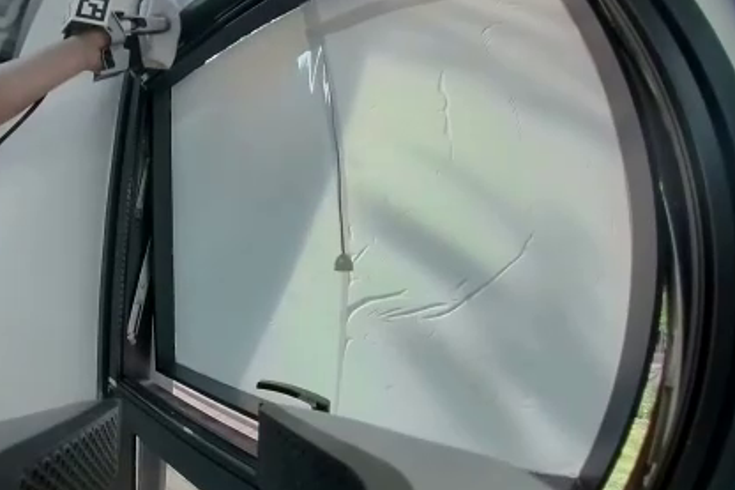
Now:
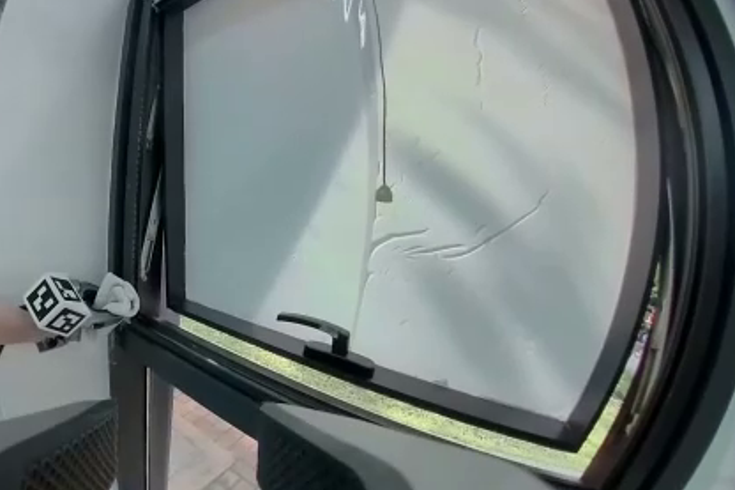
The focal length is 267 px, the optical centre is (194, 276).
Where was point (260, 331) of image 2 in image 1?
[243, 397]
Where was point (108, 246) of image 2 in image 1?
[99, 309]
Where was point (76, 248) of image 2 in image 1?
[68, 311]
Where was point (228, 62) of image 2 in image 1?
[210, 136]
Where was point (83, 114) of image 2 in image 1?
[78, 186]
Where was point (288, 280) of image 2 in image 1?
[268, 347]
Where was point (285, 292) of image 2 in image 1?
[265, 360]
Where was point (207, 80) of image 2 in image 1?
[192, 153]
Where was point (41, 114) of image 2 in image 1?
[39, 186]
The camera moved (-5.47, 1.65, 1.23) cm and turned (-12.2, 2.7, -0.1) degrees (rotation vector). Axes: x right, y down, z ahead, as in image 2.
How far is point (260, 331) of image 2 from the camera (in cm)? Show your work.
Match in image 1: (243, 397)
Lens distortion: too large to triangulate
Depth ~ 46.9 cm
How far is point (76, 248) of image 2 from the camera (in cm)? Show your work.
Match in image 1: (68, 311)
Lens distortion: too large to triangulate
Depth ~ 49.7 cm
